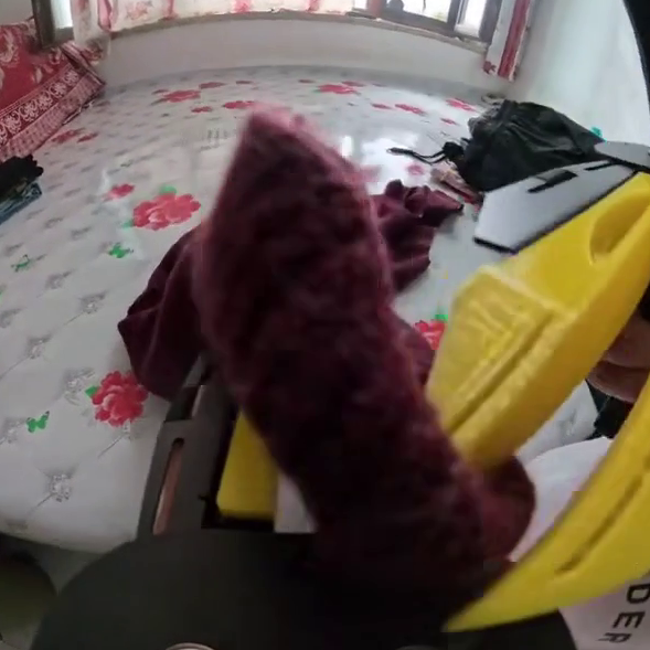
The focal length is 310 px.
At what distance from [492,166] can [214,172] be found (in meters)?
0.595

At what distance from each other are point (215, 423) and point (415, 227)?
487 mm

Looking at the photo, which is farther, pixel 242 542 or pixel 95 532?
pixel 95 532

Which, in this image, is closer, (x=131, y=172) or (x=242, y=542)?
(x=242, y=542)

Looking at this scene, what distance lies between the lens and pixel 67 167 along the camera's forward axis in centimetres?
62.5

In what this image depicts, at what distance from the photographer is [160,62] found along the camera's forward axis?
3.492ft

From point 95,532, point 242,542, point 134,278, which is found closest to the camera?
point 242,542

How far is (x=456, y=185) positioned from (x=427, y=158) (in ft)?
0.527

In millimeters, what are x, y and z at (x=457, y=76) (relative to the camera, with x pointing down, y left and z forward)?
(-1499, -823, 1431)

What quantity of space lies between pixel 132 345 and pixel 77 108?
1.503 m

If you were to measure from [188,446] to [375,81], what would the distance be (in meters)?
1.882

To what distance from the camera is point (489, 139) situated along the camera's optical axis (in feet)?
1.790

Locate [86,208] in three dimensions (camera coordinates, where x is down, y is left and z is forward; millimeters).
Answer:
(-245, 493, 501)

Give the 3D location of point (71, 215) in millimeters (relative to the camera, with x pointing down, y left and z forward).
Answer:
(-227, 522, 486)

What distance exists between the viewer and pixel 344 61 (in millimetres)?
1311

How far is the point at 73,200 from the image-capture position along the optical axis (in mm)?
521

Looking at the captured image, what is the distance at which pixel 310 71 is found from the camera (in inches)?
51.51

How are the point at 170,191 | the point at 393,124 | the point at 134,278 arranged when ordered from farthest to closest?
1. the point at 393,124
2. the point at 170,191
3. the point at 134,278

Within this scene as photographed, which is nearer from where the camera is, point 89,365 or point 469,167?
point 89,365

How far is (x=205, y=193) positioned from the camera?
1.785 ft

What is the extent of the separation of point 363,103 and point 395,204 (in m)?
0.873

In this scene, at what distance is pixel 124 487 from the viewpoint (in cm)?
23.9

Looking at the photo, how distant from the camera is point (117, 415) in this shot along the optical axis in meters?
0.283
